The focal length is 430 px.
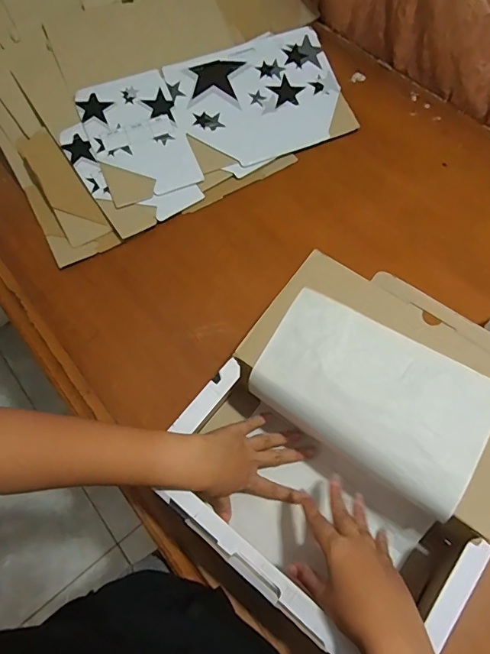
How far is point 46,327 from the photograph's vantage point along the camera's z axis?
0.584 meters

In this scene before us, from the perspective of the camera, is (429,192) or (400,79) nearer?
(429,192)

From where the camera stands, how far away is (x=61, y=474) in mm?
333

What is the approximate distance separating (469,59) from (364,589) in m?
0.749

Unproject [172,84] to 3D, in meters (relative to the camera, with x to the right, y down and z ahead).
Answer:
(-0.114, -0.380, 0.678)

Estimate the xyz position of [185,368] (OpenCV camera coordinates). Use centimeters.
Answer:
(-7.8, 5.4, 56.1)

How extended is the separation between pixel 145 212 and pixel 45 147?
0.623ft

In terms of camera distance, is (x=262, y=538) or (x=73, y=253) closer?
(x=262, y=538)

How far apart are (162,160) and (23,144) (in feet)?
0.711

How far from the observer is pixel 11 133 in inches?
26.12

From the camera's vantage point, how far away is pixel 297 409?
0.420 m

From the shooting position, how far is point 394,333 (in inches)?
16.63

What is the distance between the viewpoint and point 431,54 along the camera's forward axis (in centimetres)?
70.5

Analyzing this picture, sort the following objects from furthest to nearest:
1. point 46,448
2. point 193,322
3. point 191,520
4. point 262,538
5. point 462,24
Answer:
point 462,24 → point 193,322 → point 262,538 → point 191,520 → point 46,448

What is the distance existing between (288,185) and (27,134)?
1.328ft

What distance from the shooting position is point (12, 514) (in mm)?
1144

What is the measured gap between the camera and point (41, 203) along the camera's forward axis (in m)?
0.661

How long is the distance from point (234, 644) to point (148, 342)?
34.6 centimetres

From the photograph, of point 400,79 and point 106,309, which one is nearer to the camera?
point 106,309

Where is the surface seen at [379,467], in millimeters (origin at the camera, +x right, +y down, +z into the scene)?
(122, 127, 392)

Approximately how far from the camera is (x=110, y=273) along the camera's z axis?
2.007 feet

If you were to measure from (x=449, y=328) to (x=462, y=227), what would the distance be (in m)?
0.268

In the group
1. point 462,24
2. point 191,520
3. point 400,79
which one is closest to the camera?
point 191,520
